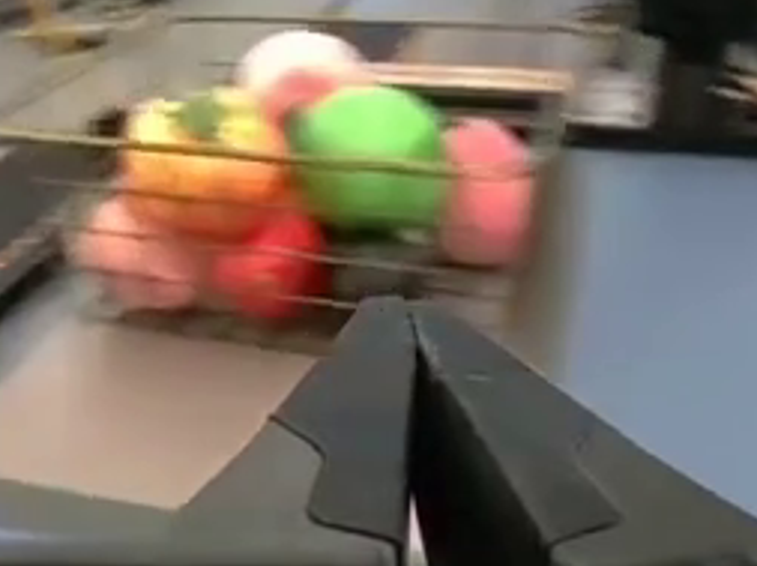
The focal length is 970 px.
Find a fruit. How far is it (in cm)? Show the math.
Pixel: (204, 196)
Edge pixels: (124, 164), (282, 164)
Size in the image = 282 - 124 = 158 px
Real size ≈ 8.2 cm
Distance from the camera = focal length · real size / size in the image = 970 · 8.2 / 158 = 50.3 cm
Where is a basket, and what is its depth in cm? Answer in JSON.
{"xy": [498, 73], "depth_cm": 84.0}
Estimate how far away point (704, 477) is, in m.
0.399
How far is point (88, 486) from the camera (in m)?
0.423
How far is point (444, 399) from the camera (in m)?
0.085
